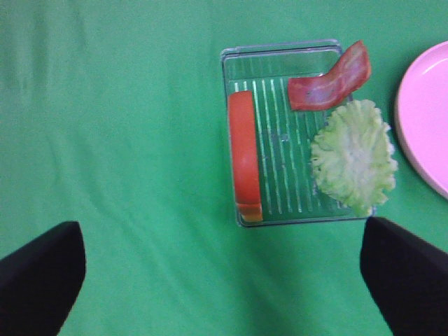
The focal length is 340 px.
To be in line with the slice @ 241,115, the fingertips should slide 1.8 centimeters to the right.
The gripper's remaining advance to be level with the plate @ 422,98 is 29.2 centimeters.
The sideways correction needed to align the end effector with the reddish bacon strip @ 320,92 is 12.1 centimeters to the right.
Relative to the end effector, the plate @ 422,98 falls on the right.
